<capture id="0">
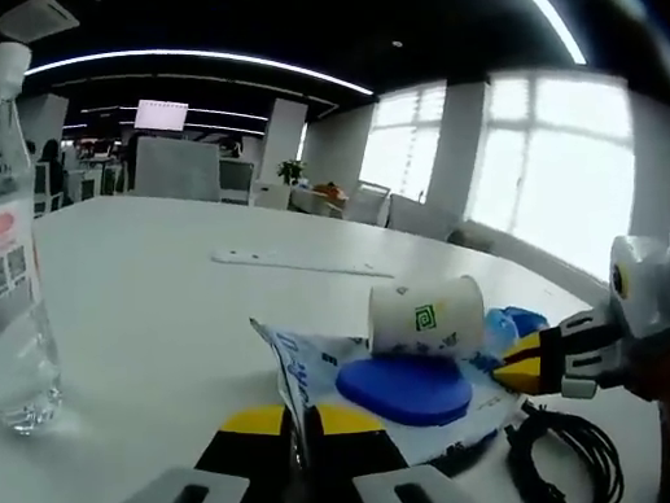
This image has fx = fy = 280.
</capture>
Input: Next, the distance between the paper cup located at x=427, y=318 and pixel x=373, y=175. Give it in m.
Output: 4.305
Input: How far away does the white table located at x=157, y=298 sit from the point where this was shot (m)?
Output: 0.217
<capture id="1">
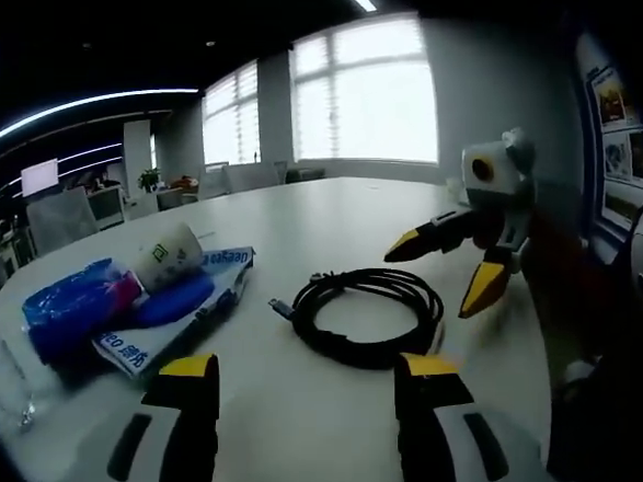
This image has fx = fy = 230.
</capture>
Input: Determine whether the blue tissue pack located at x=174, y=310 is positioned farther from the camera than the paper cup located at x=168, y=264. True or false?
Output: False
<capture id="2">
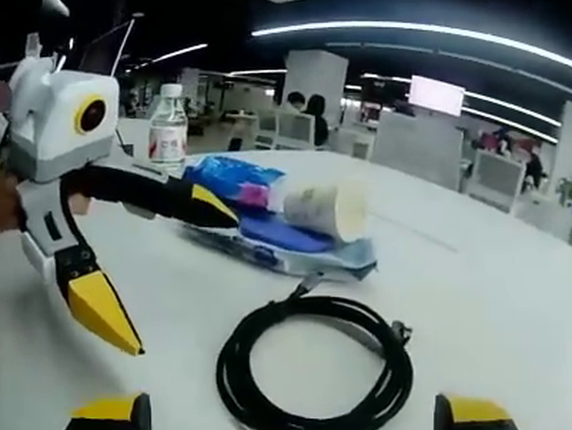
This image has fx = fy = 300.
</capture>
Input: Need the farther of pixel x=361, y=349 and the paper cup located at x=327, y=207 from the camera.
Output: paper cup located at x=327, y=207
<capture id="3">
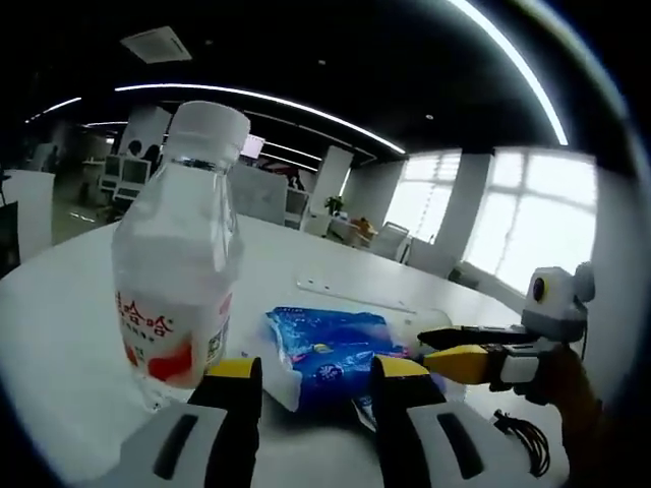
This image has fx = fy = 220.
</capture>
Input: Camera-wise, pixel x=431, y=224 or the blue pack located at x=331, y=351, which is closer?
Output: blue pack located at x=331, y=351
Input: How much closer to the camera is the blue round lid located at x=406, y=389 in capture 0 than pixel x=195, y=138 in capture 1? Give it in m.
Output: 3.939
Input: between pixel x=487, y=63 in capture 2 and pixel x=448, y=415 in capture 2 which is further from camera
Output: pixel x=487, y=63 in capture 2
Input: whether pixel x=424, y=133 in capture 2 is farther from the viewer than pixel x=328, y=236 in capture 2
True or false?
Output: True
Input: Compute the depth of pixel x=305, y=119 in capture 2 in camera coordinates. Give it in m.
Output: 3.246
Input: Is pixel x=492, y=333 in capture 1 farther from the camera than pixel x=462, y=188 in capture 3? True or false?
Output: False
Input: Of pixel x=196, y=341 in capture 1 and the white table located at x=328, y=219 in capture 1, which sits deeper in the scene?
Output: white table located at x=328, y=219 in capture 1
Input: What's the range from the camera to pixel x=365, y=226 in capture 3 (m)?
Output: 3.379
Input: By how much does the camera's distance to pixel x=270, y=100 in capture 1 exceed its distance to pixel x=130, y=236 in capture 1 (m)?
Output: 2.296
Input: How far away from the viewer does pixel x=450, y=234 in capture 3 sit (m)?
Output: 2.705
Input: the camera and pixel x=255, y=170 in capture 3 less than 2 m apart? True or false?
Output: True
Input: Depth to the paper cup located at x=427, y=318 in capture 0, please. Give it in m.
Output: 0.183
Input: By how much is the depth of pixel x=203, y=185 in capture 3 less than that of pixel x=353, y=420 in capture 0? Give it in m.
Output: 0.024
